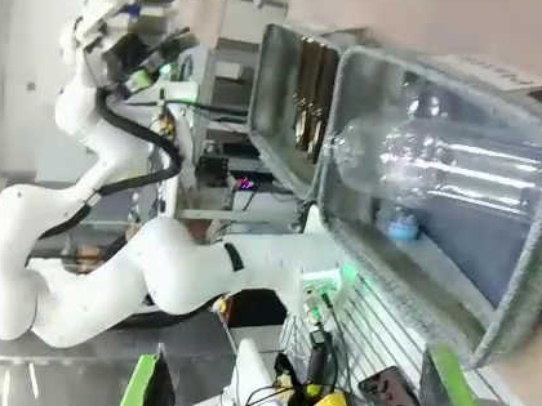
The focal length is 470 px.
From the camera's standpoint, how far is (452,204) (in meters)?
0.471

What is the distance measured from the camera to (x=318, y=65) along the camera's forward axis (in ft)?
2.188

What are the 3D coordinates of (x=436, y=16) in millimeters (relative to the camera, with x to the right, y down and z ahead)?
(194, -225, 503)

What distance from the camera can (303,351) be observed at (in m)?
1.058

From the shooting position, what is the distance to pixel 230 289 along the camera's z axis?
36.14 inches

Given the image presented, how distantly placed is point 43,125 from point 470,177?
527.4 centimetres

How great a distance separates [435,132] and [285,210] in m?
2.169

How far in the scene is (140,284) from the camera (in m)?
0.860

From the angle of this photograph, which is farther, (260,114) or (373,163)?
(260,114)

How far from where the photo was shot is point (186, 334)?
4310mm

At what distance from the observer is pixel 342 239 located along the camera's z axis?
1.765 ft

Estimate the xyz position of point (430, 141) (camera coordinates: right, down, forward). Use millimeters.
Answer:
(172, -69, 487)

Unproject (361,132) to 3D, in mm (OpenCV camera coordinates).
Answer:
(99, -79, 505)

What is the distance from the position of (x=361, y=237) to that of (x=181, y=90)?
1.784m

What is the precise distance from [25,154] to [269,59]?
496.2 centimetres

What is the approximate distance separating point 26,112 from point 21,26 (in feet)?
3.216

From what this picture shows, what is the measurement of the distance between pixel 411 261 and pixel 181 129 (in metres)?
1.966

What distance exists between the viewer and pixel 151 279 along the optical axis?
2.794 feet

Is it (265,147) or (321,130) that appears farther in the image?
(265,147)

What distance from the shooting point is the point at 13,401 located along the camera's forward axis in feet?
10.824

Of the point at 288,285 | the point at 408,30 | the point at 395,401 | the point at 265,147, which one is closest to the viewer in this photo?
the point at 408,30

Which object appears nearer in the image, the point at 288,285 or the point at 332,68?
the point at 332,68

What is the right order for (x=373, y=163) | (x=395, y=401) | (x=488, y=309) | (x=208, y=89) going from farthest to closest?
(x=208, y=89) > (x=395, y=401) > (x=373, y=163) > (x=488, y=309)
